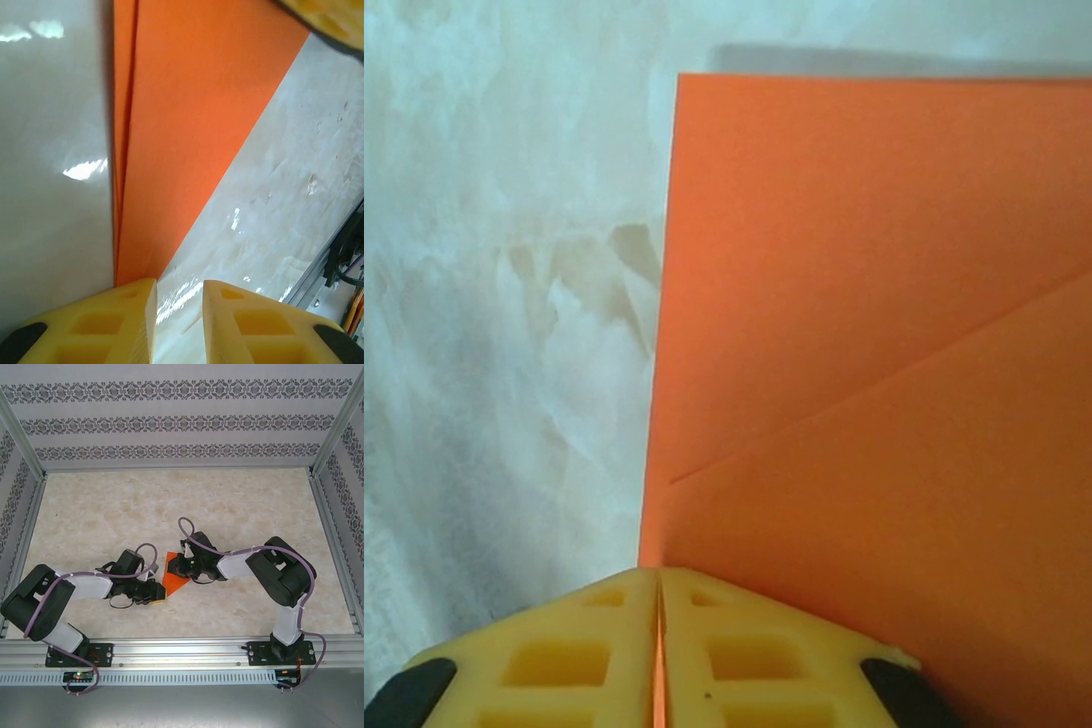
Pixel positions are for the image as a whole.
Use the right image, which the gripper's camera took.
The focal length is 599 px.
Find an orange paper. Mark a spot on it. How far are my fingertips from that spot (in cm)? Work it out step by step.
Where the fingertips would meet: pixel (663, 595), depth ≈ 9.3 cm
Orange paper: pixel (901, 304), depth ≈ 6.0 cm
Ahead = object depth − fingertip depth = 6.0 − 9.3 = -3.3 cm
Right of the fingertips ≈ 2.4 cm
Down from the fingertips ≈ -4.2 cm
Distance = √(ahead² + right² + down²) = √((-3.3)² + 2.4² + (-4.2)²) = 5.9 cm
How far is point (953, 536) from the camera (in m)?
0.061
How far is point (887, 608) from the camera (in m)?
0.068
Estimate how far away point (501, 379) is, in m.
0.137
